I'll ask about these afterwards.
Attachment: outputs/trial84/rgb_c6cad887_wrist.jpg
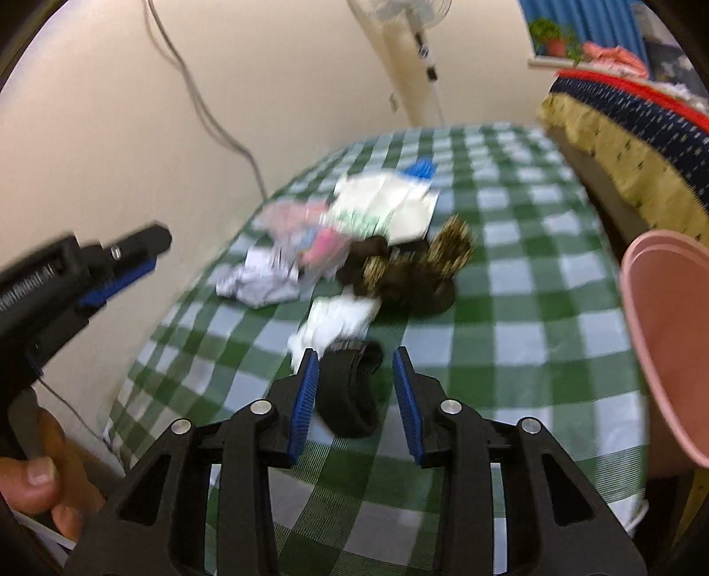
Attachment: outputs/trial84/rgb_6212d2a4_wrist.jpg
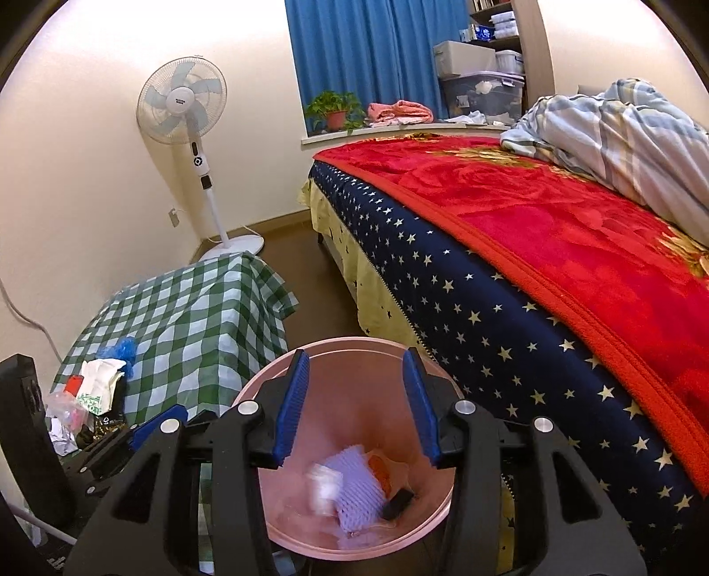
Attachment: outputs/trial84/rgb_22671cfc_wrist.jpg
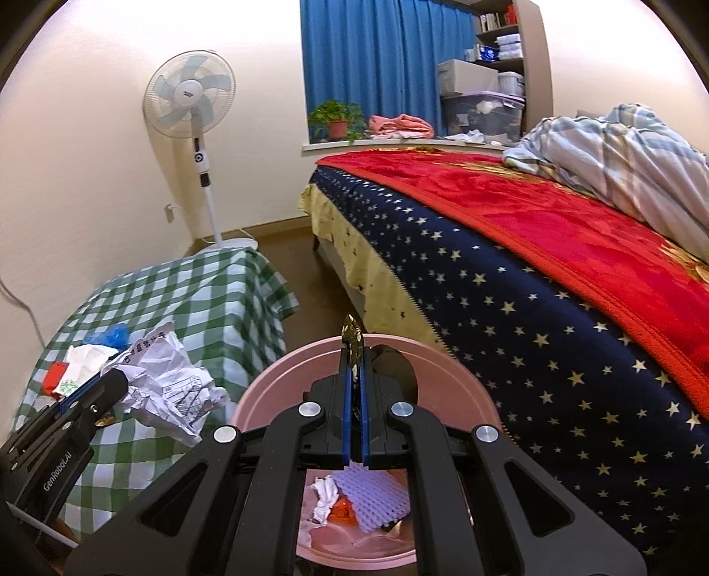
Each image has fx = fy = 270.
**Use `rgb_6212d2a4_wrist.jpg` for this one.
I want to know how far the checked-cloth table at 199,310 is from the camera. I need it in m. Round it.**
0.39 meters

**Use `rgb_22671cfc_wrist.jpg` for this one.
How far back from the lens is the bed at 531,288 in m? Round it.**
0.17 meters

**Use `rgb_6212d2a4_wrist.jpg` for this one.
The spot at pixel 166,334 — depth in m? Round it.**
0.35 meters

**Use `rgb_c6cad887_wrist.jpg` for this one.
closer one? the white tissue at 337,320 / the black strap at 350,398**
The black strap

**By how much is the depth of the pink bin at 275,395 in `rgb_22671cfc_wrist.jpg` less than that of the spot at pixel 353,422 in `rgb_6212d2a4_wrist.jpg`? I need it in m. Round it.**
0.11 meters

